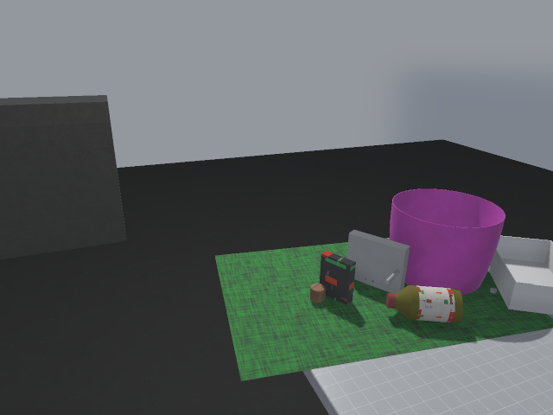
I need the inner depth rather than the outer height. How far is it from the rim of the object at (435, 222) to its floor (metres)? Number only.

0.16

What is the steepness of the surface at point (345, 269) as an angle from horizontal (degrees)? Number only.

89

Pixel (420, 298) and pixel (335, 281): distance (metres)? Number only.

0.17

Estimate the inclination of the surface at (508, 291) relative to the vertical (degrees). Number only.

1

